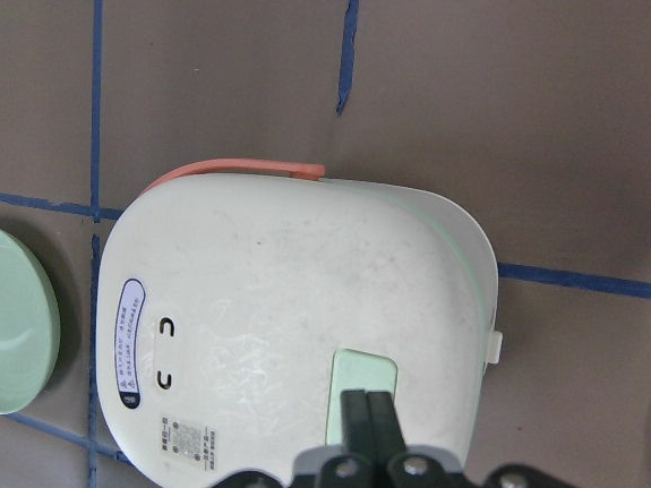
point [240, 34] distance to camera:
41.7 cm.
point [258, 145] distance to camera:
42.2 cm.
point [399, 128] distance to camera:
37.6 cm.
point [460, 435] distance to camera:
20.9 cm.
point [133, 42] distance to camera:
45.9 cm.
